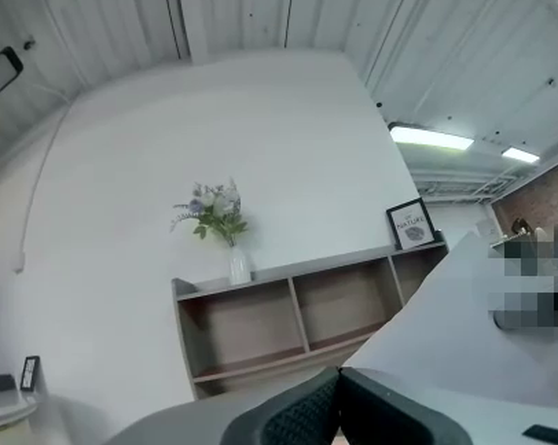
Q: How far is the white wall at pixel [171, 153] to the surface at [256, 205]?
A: 50.3 cm
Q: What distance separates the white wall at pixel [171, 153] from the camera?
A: 96.6 cm
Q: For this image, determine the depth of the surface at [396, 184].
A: 88.8 cm
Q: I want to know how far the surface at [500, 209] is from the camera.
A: 378.8 cm
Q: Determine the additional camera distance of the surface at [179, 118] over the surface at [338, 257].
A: 34.4 cm
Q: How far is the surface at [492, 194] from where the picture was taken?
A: 394.0 cm
